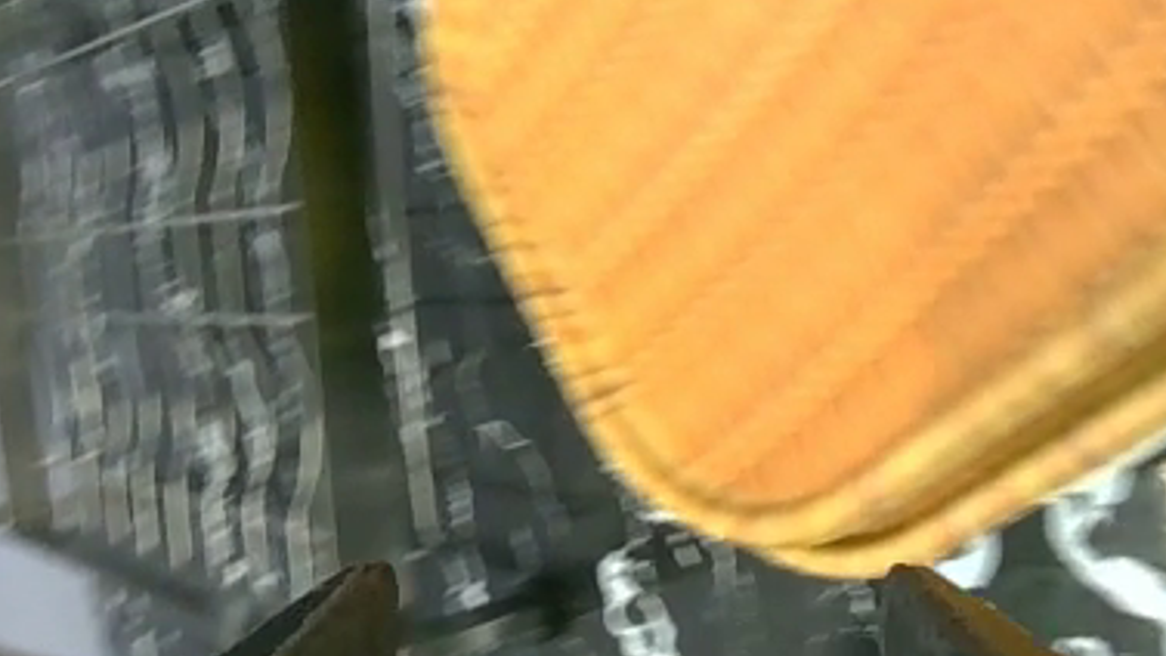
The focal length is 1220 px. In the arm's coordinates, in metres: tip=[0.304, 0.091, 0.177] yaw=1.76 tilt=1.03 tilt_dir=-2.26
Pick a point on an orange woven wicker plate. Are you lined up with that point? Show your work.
Orange woven wicker plate: at (901, 44)
Where the gripper would land if lowered vertically: (1091, 475)
Gap right in the image ≈ -0.044 m
Gap up in the image ≈ 0.084 m
Image right, in the arm's axes = (cos(yaw), sin(yaw)) = (cos(1.76), sin(1.76)) = (-0.188, 0.982)
Image up, in the arm's axes = (-sin(yaw), cos(yaw)) = (-0.982, -0.188)
Move = gap right * image right + gap up * image up = -0.044 * (-0.188, 0.982) + 0.084 * (-0.982, -0.188) = (-0.074, -0.059) m
Goal = tip + move = (0.304, 0.091) + (-0.074, -0.059) = (0.230, 0.032) m
Length of the move = sqrt((-0.074)^2 + (-0.059)^2) = 0.095 m
Lined up (within 0.02 m)? 0.095 >= 0.02, so no
